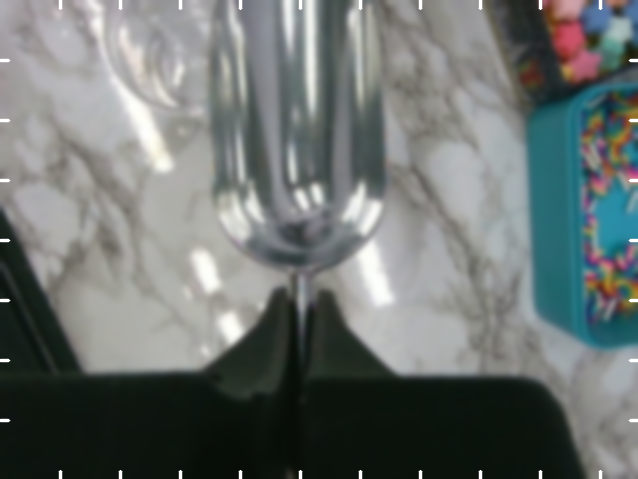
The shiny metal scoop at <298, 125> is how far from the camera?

Estimated at 119 mm.

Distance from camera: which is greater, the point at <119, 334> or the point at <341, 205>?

It would be the point at <119, 334>.

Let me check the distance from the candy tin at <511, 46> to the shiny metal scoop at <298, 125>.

I get 256 mm.

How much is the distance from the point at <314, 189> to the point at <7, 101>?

Around 299 mm.

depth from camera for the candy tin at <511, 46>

Close to 300 mm.

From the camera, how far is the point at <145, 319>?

It's about 330 mm away.

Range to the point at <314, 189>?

Looks like 123 mm.

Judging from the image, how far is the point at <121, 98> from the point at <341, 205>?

252 mm or so.

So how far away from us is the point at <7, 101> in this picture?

It's 302 mm away.

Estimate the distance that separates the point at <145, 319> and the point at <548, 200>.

I'd say 322 mm.

